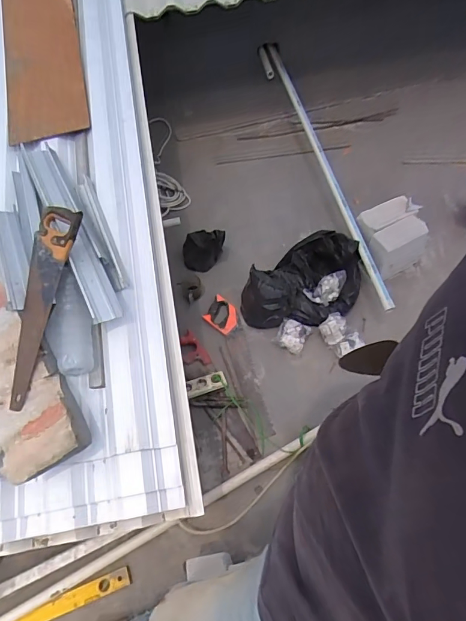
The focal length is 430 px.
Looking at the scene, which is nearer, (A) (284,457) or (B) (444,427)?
(B) (444,427)

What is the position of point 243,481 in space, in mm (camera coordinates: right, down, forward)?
(32, 515, 1284)

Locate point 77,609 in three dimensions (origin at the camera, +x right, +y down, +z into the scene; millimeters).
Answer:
(-420, 811, 1153)

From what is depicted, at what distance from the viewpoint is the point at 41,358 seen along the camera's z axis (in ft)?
3.327

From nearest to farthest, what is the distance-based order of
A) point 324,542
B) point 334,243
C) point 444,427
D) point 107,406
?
point 444,427 < point 324,542 < point 107,406 < point 334,243

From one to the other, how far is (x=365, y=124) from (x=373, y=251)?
0.874m

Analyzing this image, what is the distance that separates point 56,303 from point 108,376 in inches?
8.72

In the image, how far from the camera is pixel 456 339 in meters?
0.255

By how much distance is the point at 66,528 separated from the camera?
96.7cm

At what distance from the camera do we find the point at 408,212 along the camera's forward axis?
4.968 ft

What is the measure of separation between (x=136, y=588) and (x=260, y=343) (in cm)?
82.5

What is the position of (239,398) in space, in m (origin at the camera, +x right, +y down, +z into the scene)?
(0.021, 0.294, 1.421)

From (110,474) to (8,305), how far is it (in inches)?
18.78

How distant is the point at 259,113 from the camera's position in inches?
85.81

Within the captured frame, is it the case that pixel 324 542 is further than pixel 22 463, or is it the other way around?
pixel 22 463

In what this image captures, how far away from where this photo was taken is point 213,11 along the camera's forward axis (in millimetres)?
1664

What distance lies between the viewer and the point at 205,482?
1331mm

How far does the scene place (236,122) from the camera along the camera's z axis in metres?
2.070

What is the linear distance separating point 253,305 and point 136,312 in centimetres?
54.8

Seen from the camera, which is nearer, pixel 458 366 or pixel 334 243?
pixel 458 366

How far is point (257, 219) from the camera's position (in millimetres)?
1901

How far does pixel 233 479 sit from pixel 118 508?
16.18 inches

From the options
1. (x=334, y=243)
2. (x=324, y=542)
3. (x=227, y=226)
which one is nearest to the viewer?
(x=324, y=542)
